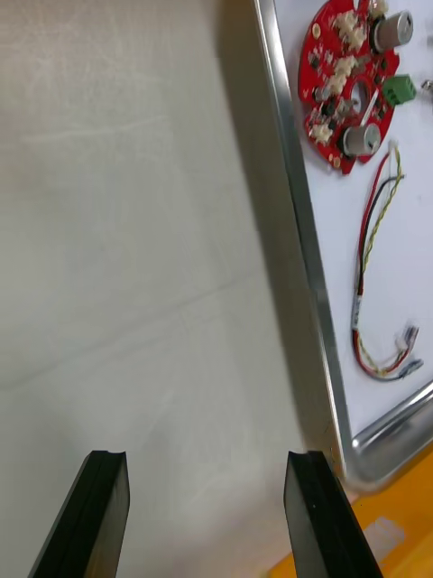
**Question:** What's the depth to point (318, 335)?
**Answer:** about 206 millimeters

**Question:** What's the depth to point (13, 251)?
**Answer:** about 152 millimeters

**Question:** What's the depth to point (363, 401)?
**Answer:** about 273 millimeters

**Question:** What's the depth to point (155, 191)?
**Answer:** about 177 millimeters

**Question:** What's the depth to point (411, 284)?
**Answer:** about 275 millimeters

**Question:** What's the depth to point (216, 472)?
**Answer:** about 224 millimeters

